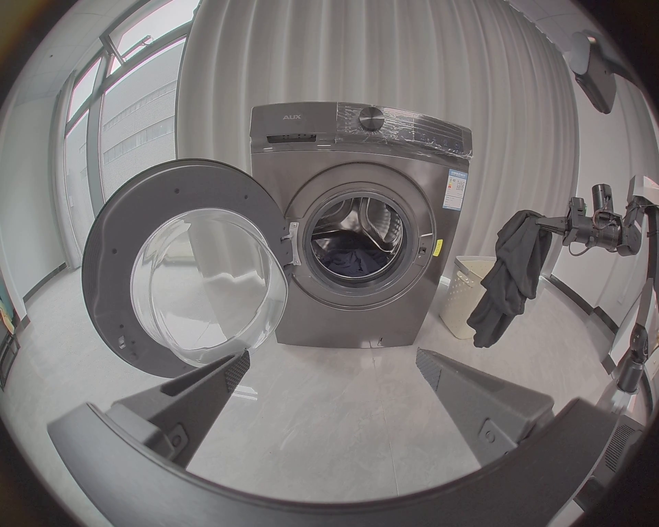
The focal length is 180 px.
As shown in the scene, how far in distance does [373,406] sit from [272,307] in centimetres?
49.6

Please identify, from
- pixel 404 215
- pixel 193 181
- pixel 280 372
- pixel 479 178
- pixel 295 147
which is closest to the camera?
pixel 193 181

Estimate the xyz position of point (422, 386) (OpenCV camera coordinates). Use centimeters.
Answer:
(35.6, 46.9, 54.3)

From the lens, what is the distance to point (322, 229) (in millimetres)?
785

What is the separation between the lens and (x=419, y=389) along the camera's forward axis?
21.04 inches

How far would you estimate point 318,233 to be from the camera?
798mm

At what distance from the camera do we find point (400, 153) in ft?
1.234

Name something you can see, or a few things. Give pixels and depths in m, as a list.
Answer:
- washing machine (364, 227): 0.771 m

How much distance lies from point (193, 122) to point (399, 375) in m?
1.602

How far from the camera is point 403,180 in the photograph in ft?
1.357

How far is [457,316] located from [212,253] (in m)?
0.982

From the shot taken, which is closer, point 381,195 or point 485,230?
point 381,195

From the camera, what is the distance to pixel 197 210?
0.246 metres

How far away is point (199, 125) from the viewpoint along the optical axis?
27.27 inches

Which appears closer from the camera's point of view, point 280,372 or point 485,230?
point 280,372

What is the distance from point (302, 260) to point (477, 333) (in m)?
0.566

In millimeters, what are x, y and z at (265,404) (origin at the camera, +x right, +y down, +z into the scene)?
(-215, 479, 483)

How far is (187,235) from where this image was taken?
240mm
